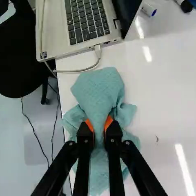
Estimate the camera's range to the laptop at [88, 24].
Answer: 10.0in
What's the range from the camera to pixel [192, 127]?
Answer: 7.1in
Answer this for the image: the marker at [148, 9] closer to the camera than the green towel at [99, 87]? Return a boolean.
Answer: False
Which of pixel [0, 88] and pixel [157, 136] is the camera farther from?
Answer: Pixel [0, 88]
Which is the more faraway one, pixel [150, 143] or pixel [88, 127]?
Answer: Pixel [150, 143]
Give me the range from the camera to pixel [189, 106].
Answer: 7.4in
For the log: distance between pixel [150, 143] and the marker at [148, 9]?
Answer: 12.2in
